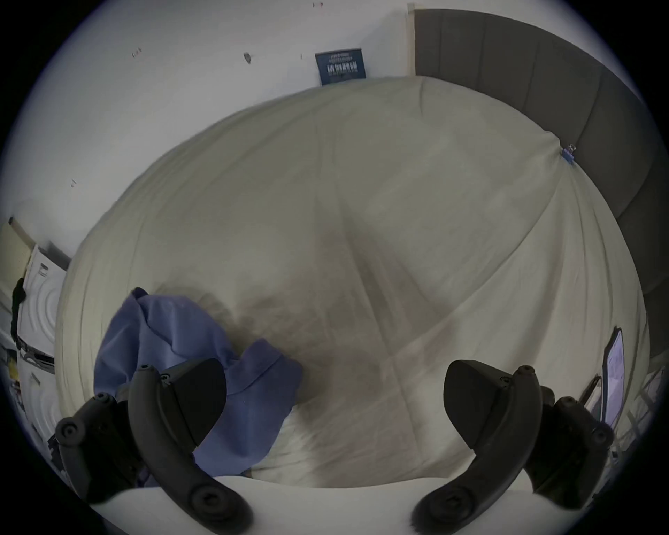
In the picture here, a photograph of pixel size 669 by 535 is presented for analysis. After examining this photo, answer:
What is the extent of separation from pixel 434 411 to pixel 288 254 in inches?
6.31

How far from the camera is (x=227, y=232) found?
183 millimetres

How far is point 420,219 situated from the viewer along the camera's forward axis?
0.153 metres

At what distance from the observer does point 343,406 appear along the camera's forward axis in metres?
0.107

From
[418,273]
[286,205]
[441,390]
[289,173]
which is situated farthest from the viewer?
[289,173]

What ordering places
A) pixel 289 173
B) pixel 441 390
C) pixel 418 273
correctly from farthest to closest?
pixel 289 173 > pixel 418 273 > pixel 441 390

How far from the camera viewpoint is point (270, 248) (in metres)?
0.165

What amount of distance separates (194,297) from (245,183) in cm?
14.8

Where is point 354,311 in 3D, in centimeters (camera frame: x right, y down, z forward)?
(1.4, 3.0, 13.2)

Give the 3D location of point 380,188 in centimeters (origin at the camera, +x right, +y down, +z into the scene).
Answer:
(4.3, -7.5, 17.5)

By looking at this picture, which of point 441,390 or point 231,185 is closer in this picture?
point 441,390

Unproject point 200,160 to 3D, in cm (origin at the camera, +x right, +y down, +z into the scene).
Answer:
(-27.0, -21.6, 30.0)

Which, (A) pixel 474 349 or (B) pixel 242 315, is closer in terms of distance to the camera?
(A) pixel 474 349

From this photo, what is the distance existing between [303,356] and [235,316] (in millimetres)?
65

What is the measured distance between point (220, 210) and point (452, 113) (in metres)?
0.394

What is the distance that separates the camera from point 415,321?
12.3 cm

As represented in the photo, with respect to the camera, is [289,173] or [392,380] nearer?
[392,380]

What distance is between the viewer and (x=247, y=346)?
0.131m

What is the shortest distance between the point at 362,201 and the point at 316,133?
168mm

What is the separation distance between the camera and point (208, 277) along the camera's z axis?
0.535 ft

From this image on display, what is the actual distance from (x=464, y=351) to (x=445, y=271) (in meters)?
0.060

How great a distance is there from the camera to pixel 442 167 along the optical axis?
17.6cm

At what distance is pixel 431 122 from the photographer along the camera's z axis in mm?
223
